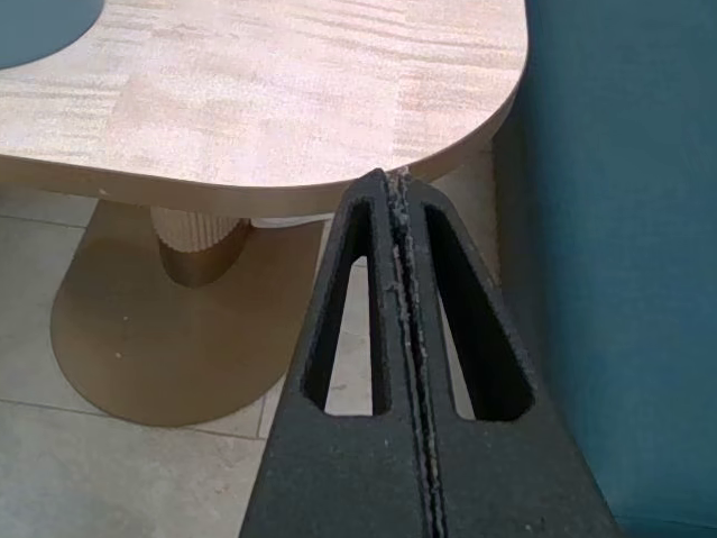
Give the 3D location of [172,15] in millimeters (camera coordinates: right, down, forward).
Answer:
(-101, -137, 379)

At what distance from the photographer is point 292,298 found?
1.136 metres

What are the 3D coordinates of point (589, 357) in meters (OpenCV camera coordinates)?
(0.204, 0.078, 0.661)

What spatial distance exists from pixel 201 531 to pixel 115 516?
0.375 ft

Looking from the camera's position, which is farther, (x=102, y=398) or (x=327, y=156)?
(x=102, y=398)

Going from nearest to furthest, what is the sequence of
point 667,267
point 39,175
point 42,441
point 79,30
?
point 39,175
point 79,30
point 667,267
point 42,441

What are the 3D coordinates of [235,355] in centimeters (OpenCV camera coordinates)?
(-18.4, 12.5, 106.5)

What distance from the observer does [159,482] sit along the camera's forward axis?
96.6 cm

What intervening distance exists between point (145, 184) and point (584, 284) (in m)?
0.501

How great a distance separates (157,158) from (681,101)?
75.0cm

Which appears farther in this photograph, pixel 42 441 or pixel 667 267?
pixel 42 441

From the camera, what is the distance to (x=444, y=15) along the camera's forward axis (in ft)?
1.323

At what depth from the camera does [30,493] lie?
0.943m

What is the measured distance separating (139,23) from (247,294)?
0.778m

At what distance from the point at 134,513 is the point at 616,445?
623 mm

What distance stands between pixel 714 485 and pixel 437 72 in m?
0.429

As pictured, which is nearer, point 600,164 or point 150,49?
point 150,49

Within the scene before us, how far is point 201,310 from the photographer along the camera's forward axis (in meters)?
1.105

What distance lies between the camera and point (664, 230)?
74.6 centimetres

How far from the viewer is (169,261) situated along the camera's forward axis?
1.097 meters

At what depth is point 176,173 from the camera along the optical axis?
1.016 feet

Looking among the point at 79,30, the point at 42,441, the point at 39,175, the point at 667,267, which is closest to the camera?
the point at 39,175

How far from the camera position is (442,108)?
35.5 cm
